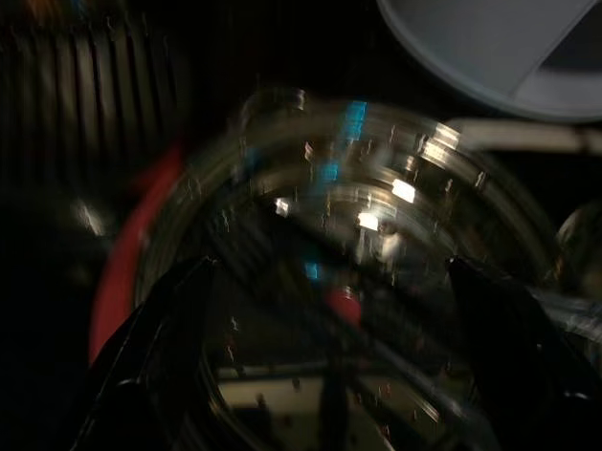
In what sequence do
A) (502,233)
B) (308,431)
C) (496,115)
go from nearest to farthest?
(308,431), (502,233), (496,115)

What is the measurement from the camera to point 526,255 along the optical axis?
0.196 meters

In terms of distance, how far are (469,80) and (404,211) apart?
0.345 feet

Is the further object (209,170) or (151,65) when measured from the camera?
(151,65)

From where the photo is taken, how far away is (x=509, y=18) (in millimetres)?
214

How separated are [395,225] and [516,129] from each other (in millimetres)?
123

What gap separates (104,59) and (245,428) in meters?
0.241

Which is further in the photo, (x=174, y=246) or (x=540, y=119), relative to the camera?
(x=540, y=119)

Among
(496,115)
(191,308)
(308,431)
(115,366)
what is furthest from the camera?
(496,115)

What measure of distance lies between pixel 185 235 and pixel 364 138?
10.6cm

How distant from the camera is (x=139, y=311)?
79 millimetres

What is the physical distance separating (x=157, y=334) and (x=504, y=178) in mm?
197

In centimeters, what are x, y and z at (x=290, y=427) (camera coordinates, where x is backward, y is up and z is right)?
(-15.8, -8.3, -0.4)

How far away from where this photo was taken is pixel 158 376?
69 mm

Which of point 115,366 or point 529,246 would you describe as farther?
point 529,246

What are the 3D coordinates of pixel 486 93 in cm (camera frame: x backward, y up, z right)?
(-24.7, 8.6, 12.0)

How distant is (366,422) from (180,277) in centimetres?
11.4

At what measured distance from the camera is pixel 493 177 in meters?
0.206

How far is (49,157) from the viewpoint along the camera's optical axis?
0.721ft

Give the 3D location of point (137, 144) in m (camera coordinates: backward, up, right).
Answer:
(-0.227, 0.048, -0.097)

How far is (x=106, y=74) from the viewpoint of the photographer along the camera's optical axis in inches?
9.82

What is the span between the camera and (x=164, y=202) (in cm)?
17.3

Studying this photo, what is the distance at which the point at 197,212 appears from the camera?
7.11 inches
